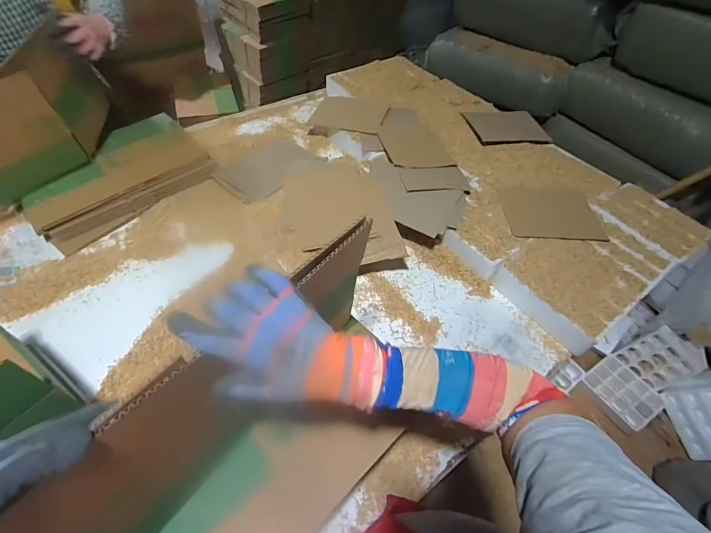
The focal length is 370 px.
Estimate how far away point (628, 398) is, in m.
1.466
